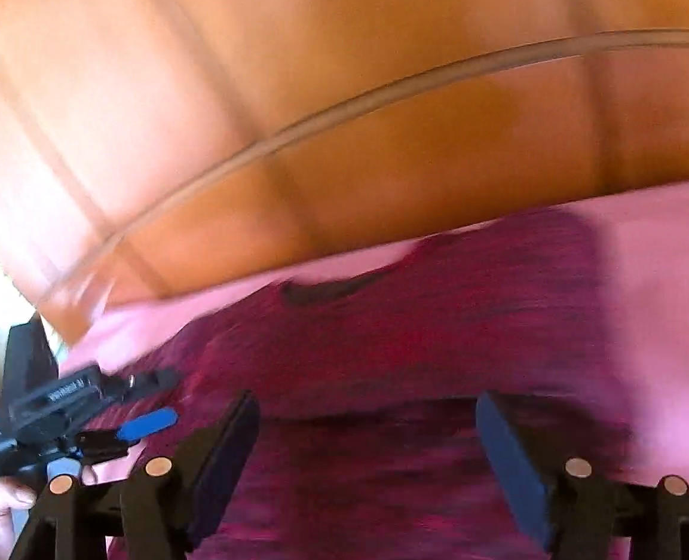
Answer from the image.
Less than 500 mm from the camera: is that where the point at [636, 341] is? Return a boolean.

True

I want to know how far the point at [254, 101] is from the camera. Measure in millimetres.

389 mm, roughly.

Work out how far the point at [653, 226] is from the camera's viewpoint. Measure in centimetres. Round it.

It's roughly 26 cm from the lens.

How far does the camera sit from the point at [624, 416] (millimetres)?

168 mm.

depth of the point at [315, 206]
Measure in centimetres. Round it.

Somewhere near 47 cm.

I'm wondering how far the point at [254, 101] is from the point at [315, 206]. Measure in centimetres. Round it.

roughly 16 cm

